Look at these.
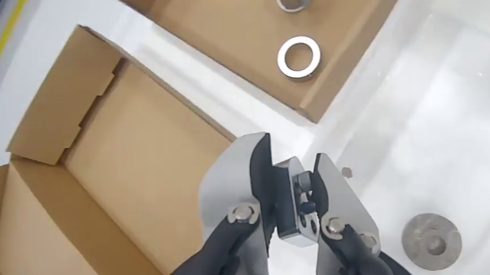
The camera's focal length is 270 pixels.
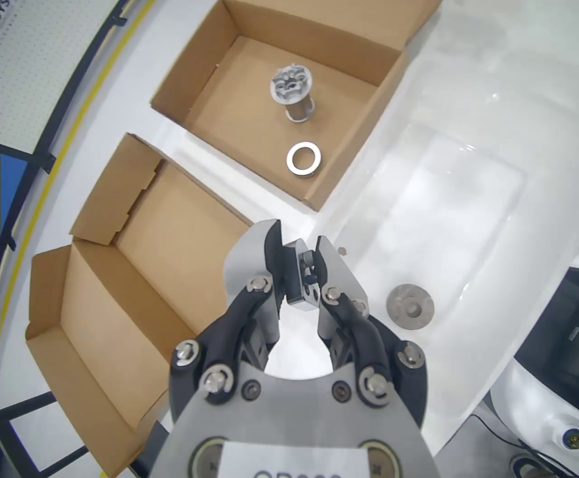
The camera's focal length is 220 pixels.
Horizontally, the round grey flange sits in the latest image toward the right.
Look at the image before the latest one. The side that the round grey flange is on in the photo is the right.
